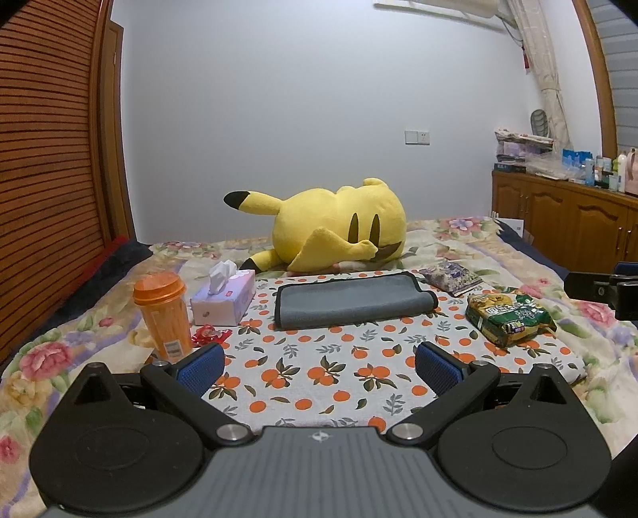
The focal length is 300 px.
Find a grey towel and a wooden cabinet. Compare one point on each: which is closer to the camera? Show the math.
Grey towel: at (351, 303), depth ≈ 54.4 cm
Wooden cabinet: at (566, 219), depth ≈ 112.1 cm
Depths: 54.4 < 112.1
Closer: grey towel
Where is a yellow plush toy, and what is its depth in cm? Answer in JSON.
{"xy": [339, 227], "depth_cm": 79.6}
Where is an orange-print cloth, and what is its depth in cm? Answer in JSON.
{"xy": [319, 375], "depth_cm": 39.2}
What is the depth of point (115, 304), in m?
0.591
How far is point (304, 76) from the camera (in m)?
1.539
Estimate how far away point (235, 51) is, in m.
1.431
